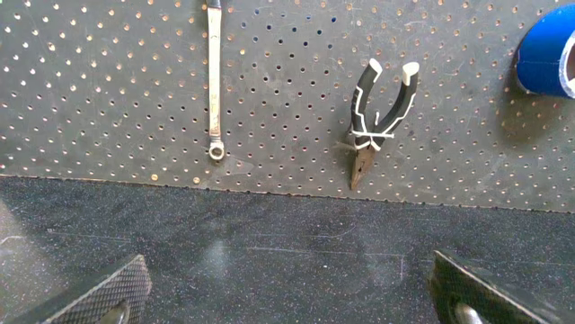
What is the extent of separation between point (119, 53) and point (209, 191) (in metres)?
0.18

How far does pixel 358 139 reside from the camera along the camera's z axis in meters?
0.31

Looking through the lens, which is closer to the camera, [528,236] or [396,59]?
[396,59]

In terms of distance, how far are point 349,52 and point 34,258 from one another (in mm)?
361

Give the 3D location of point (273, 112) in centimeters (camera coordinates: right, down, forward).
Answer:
(-0.9, -5.6, 33.0)

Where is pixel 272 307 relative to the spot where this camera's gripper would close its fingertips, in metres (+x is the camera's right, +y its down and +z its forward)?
(-0.007, 0.086, 0.148)

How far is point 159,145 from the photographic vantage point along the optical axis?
34.6 cm

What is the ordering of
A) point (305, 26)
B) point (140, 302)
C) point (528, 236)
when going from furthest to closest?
point (528, 236) → point (305, 26) → point (140, 302)

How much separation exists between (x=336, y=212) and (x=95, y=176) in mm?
303

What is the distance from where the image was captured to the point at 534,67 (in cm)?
29.4

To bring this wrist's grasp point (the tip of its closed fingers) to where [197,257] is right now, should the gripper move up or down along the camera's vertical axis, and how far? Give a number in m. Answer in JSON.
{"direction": "down", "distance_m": 0.056}

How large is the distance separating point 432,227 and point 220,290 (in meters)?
0.26

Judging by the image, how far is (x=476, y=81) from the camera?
1.046 feet

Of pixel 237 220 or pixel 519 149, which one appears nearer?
pixel 237 220

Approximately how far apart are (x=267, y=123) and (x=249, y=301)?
0.19m

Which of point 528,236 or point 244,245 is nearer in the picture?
point 244,245

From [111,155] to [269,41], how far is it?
9.05 inches

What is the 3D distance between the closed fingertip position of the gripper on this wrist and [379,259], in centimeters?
23.5

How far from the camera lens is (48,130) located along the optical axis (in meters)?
0.34

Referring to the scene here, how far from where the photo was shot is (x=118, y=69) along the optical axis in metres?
0.31

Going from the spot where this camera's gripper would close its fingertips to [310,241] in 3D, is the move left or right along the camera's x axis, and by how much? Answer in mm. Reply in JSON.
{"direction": "right", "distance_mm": 31}

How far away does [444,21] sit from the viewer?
292 mm

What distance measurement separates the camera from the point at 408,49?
0.994 feet

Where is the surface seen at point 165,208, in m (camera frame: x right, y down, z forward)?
(-0.133, 0.052, 0.335)

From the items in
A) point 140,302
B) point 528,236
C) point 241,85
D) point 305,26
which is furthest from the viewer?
point 528,236

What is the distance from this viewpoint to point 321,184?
371mm

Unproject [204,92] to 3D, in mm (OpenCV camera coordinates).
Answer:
(-84, -78, 320)
